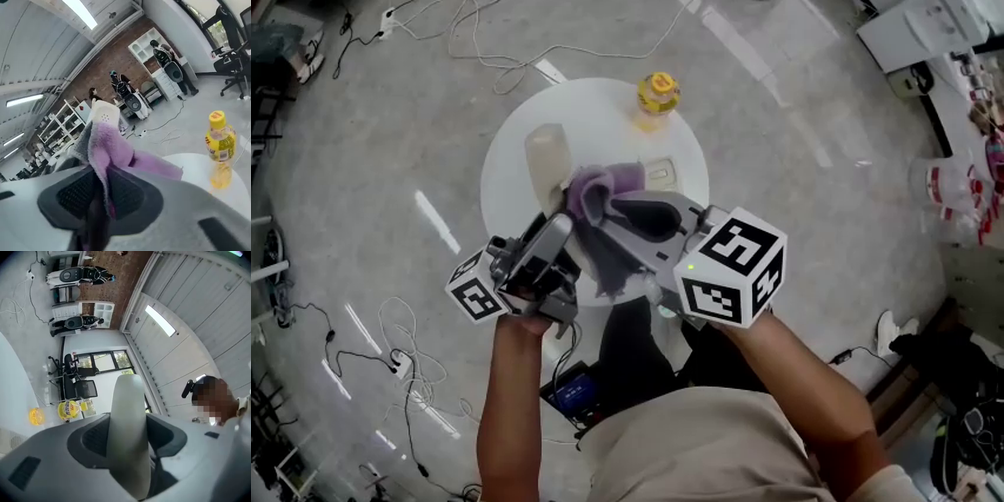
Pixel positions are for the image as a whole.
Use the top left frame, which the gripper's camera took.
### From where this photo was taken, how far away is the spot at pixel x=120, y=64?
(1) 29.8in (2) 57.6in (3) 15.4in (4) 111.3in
(4) 111.3in

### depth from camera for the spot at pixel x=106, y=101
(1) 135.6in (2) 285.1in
(1) 135.6in

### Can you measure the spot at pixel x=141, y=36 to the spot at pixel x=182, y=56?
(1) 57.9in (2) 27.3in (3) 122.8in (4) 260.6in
(1) 57.9in

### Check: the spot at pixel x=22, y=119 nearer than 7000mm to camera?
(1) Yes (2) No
(1) Yes

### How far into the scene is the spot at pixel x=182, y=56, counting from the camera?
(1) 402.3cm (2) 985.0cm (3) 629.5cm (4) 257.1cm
(4) 257.1cm

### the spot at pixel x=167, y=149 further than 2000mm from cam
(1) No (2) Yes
(1) No

